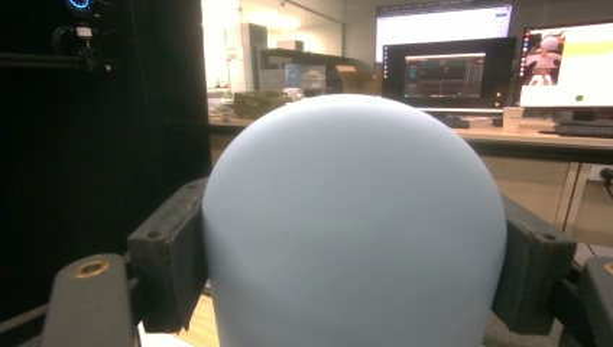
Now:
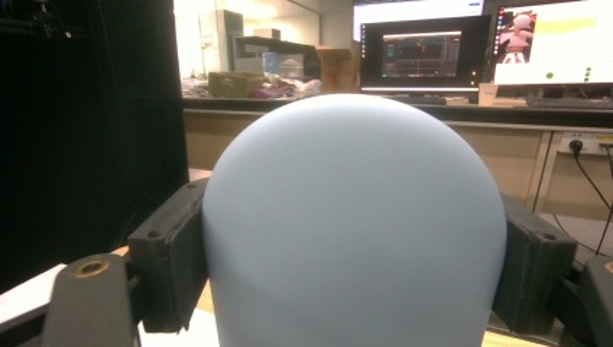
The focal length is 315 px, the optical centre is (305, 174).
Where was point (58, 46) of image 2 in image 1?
[99, 78]
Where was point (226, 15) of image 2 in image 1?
[251, 28]
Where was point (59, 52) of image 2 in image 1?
[100, 83]
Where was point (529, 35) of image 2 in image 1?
[557, 57]
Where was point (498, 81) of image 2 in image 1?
[524, 103]
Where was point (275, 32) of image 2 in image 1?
[298, 44]
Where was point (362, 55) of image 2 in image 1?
[384, 76]
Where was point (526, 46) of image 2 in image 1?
[554, 68]
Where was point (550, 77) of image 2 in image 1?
[579, 99]
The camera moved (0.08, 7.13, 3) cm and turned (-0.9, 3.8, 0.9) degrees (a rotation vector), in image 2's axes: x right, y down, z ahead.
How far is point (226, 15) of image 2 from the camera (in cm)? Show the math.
Match in image 1: (251, 28)
Lens distortion: small
With the camera's turn undone = (251, 28) rotated by (0.9, -3.8, -0.9) degrees = (226, 21)
Shift in y = 21 − 15 = 6 px, too small to triangulate
Depth by eye ≈ 471.8 cm
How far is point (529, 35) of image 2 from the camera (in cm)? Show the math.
Match in image 1: (557, 57)
Lens distortion: small
With the camera's turn undone = (557, 57) rotated by (0.9, -3.8, -0.9) degrees = (524, 54)
Shift in y = 54 − 35 = 19 px
Pixels from centre = 54 − 174 = -120 px
Depth = (focal length × move down − pixels from centre × move ahead) ÷ shift = (315 × 7.13 − (-120) × 3) ÷ 19 = (2245.95 − (-360)) ÷ 19 = 2605.95 ÷ 19 = 137.2 cm
